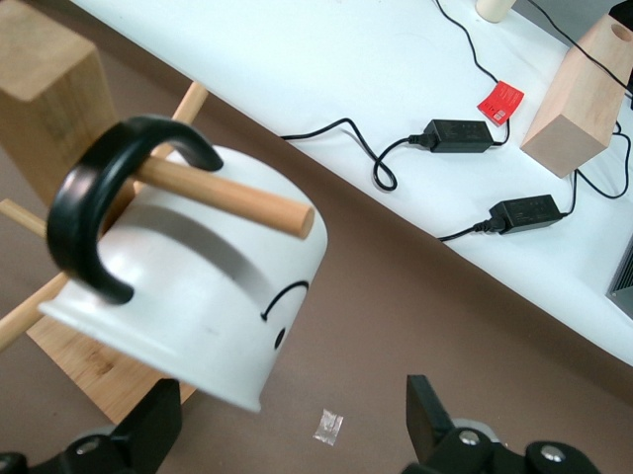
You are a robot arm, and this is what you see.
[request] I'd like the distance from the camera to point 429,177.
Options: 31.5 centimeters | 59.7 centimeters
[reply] 59.7 centimeters
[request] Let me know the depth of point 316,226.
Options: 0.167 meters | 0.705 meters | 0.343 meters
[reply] 0.167 meters
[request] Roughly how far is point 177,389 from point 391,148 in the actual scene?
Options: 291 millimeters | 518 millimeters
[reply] 518 millimeters
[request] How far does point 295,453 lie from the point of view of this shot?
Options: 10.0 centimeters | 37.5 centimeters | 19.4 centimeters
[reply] 37.5 centimeters
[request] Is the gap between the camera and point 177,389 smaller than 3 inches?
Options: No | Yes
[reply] No
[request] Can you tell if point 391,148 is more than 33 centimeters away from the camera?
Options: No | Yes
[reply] Yes
